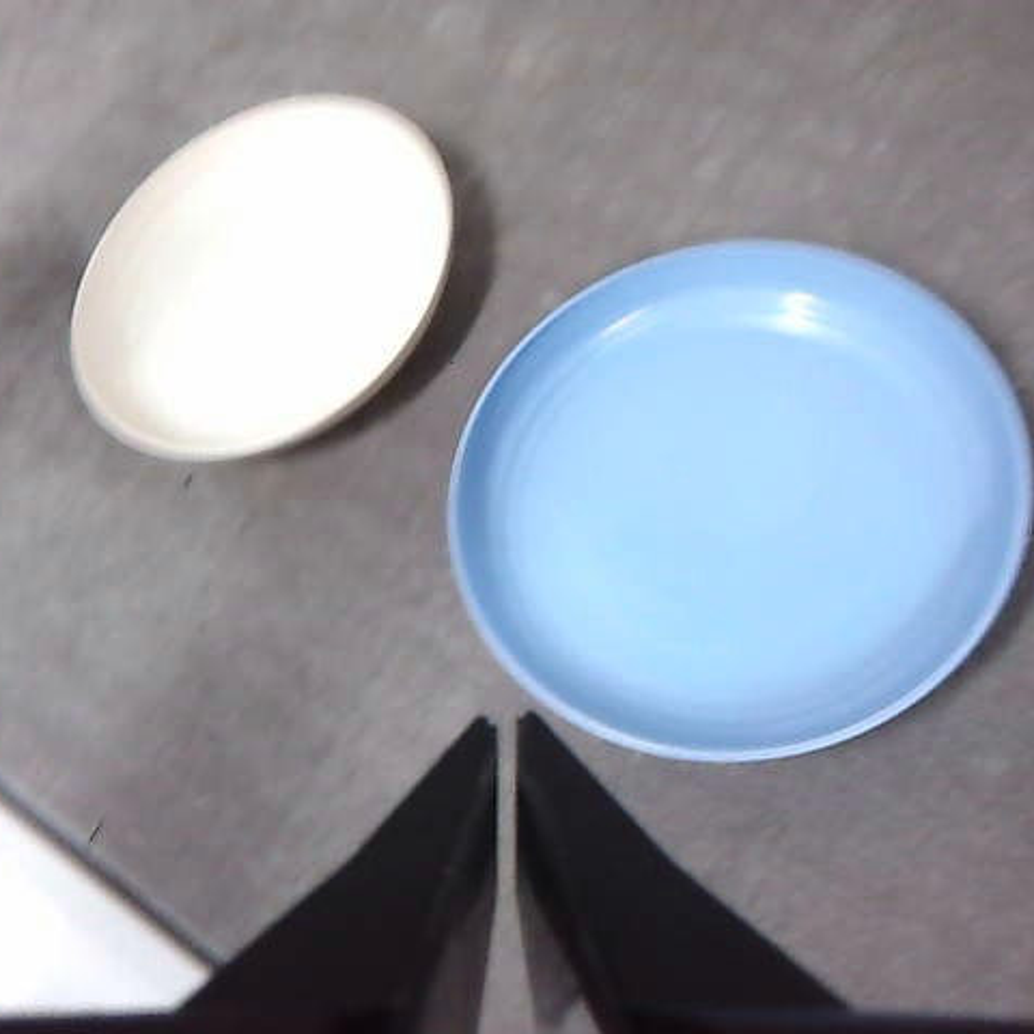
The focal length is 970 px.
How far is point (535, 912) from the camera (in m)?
0.105
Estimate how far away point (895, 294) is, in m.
0.353
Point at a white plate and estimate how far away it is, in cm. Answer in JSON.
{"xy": [261, 285], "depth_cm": 48.2}
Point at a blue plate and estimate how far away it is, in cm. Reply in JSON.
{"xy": [746, 494], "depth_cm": 36.0}
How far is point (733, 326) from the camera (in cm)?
38.4
